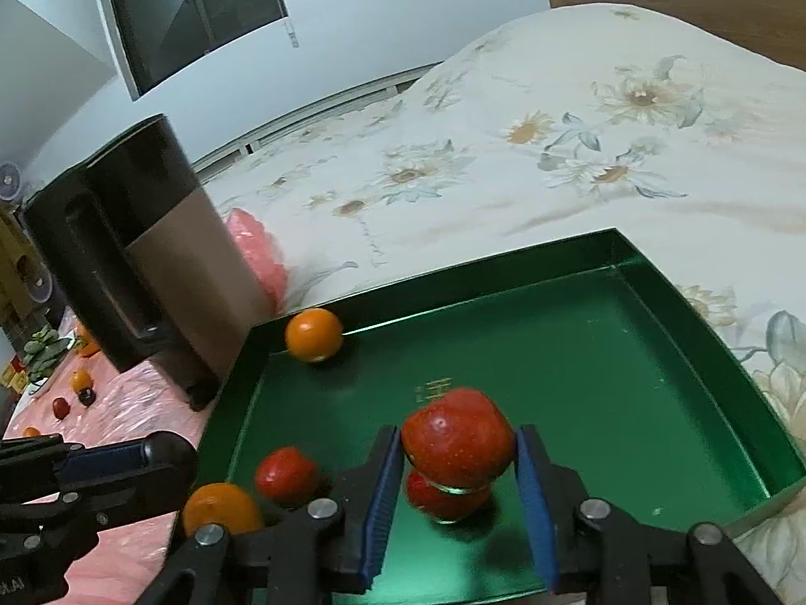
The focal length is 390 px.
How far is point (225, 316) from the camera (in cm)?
28.6
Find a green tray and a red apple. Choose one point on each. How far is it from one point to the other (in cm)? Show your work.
Green tray: pixel (582, 342), depth ≈ 22.8 cm
Red apple: pixel (460, 441), depth ≈ 10.4 cm
Difference in the image plane ≈ 7.9 cm
Depth difference = 22.8 − 10.4 = 12.4 cm
Straight-line distance = √(difference in the image plane² + depth difference²) = √(7.9² + 12.4²) = 14.7 cm
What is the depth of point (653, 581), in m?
0.063
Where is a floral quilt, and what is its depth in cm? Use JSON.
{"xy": [715, 169], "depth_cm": 32.4}
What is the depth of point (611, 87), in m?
0.468
